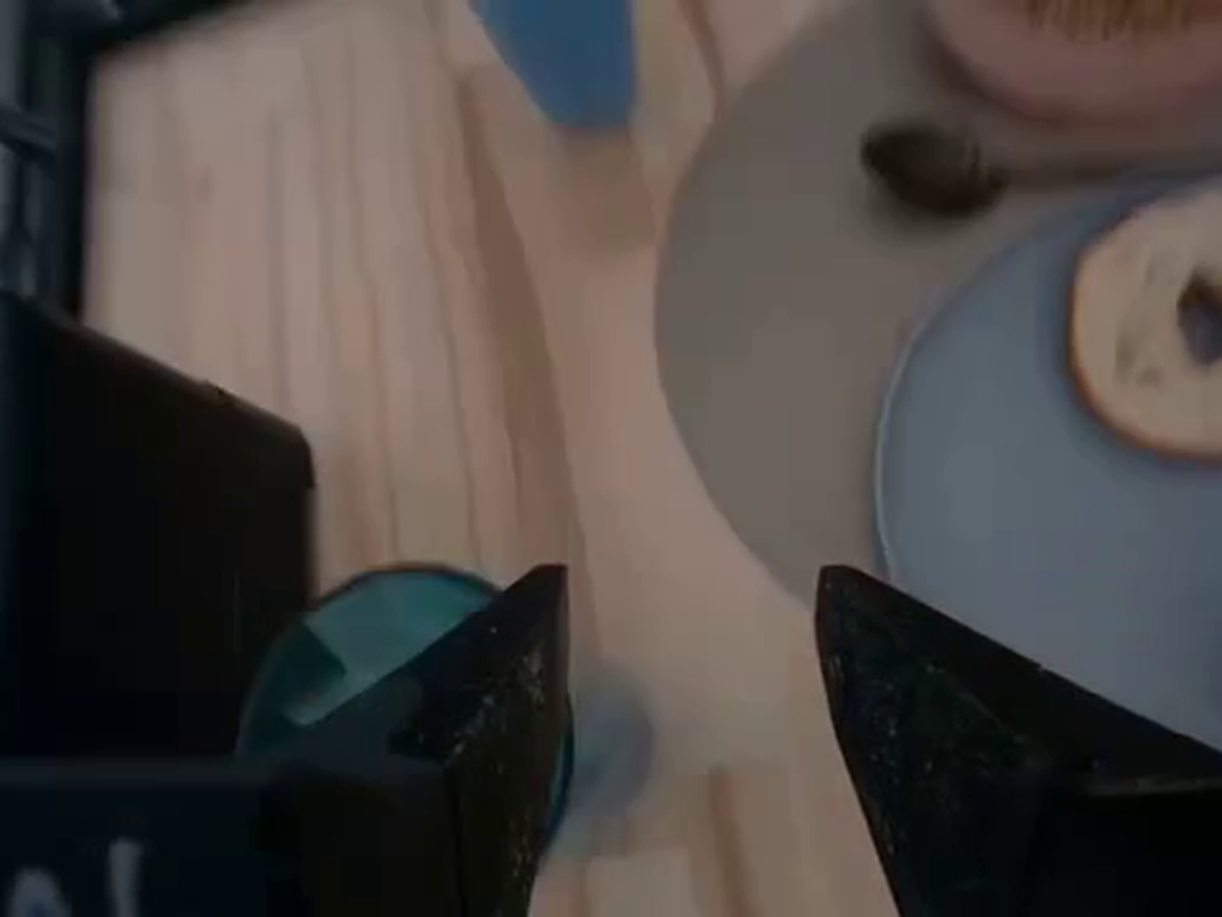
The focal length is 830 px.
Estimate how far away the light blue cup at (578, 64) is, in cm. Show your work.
Physical size ≈ 5.9 cm
Edge pixels: (507, 64), (635, 64)
Apparent size = 635 - 507 = 128 px
Distance = focal length × physical size / apparent size = 830 × 5.9 / 128 = 38.3 cm
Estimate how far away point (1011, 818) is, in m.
0.063
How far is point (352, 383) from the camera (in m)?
0.424
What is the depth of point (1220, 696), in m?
0.291
